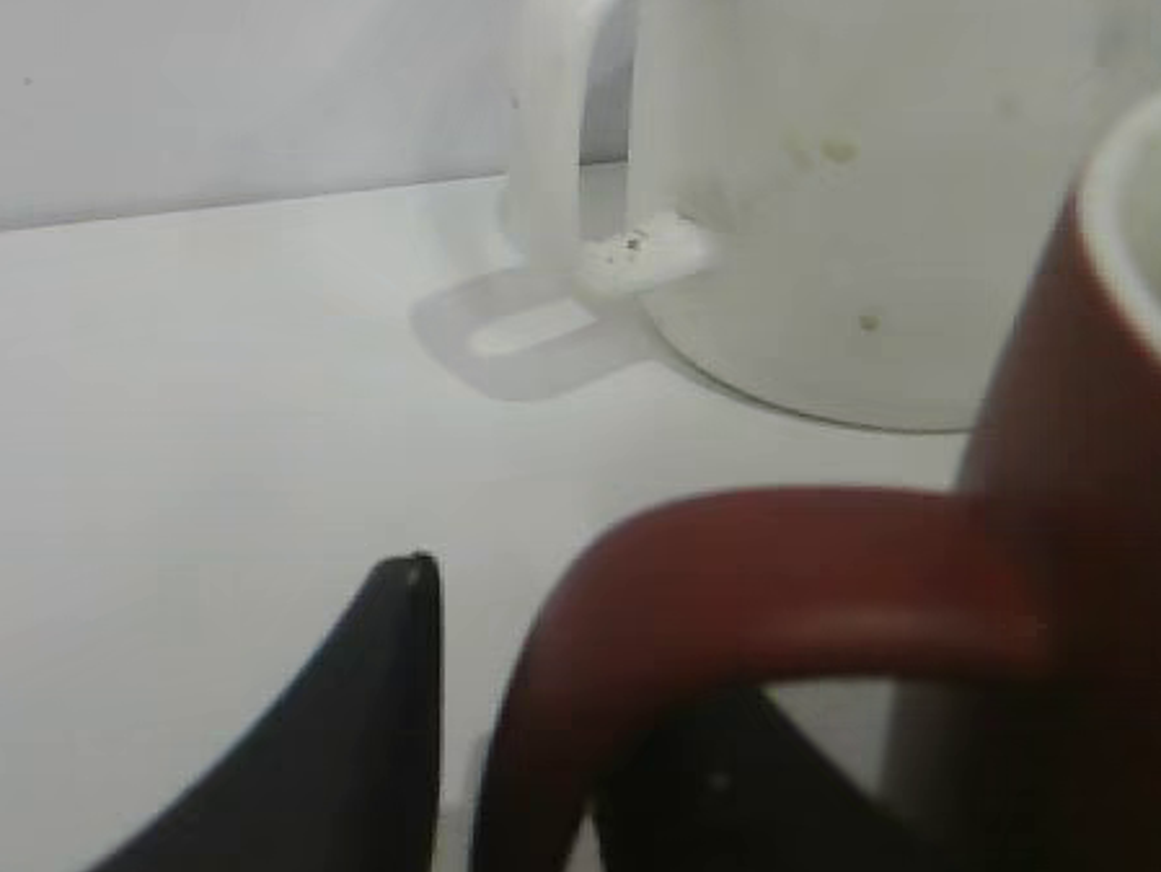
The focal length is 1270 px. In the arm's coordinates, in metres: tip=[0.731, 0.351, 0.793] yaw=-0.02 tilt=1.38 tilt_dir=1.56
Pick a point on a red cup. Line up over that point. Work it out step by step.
Red cup: pixel (1118, 557)
Where the gripper would land: (517, 862)
Offset right in the picture: about 0.030 m
Offset up in the picture: about -0.034 m (measured parallel to the ground, though from here the point appears above the landing spot)
Picture right, in the arm's axes = (cos(yaw), sin(yaw)) = (cos(-0.02), sin(-0.02)) = (1.000, -0.020)
Picture up, in the arm's axes = (-sin(yaw), cos(yaw)) = (0.020, 1.000)
Move = offset right * picture right + offset up * picture up = 0.030 * (1.000, -0.020) + (-0.034) * (0.020, 1.000) = (0.029, -0.035) m
Target = tip + move = (0.731, 0.351) + (0.029, -0.035) = (0.760, 0.316) m
Distance to move = sqrt(0.029^2 + (-0.035)^2) = 0.045 m
Lined up before moving (within 0.02 m)? 0.045 >= 0.02, so no
